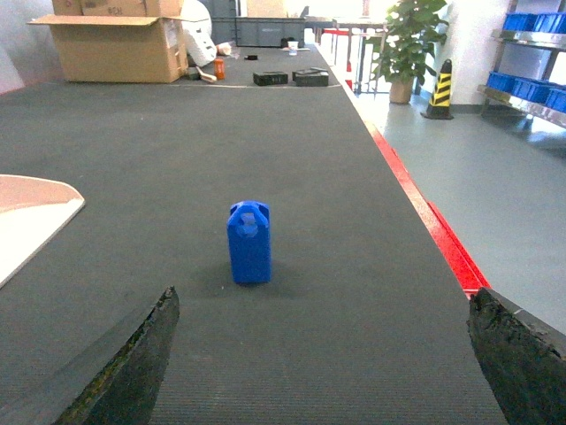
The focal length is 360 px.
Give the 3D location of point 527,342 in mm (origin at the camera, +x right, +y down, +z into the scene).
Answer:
(53, 27, 78)

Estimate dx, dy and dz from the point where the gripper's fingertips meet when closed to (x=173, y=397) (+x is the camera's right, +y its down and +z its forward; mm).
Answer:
(-107, 129, 198)

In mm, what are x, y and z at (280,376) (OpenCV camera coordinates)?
(-8, 140, 315)

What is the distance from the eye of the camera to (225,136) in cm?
89.3

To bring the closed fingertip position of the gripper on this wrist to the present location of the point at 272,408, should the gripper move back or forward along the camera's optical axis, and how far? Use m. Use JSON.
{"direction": "forward", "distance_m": 0.191}

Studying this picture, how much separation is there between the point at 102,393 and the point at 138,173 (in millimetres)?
686

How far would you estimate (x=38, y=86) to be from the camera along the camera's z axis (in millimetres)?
1406

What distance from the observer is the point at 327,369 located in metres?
0.321

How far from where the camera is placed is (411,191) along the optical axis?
2.079ft

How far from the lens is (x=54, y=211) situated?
0.545 metres

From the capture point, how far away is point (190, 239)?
1.611ft

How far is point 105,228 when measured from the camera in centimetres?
51.4

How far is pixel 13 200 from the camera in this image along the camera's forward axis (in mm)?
549

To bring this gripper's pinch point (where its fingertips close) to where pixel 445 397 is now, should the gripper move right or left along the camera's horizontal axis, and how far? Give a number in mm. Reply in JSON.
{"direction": "right", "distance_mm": 124}

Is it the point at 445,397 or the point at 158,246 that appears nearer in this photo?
the point at 445,397

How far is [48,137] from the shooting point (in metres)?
0.872

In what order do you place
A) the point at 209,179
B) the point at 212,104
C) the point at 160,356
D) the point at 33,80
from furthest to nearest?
the point at 33,80 > the point at 212,104 > the point at 209,179 > the point at 160,356

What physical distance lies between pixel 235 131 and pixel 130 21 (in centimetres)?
77.0

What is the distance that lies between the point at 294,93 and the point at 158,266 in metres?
1.052

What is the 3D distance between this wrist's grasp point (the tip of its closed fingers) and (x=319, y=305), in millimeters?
294

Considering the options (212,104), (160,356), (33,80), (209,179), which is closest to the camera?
(160,356)

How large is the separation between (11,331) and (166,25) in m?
1.401

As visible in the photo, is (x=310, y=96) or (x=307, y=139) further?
(x=310, y=96)

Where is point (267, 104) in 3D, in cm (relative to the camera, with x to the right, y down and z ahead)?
(-7.3, -38.4, 117.4)

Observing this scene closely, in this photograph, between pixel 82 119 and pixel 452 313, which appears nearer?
pixel 452 313

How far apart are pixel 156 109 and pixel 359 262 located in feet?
3.043

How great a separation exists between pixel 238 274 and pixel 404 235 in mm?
250
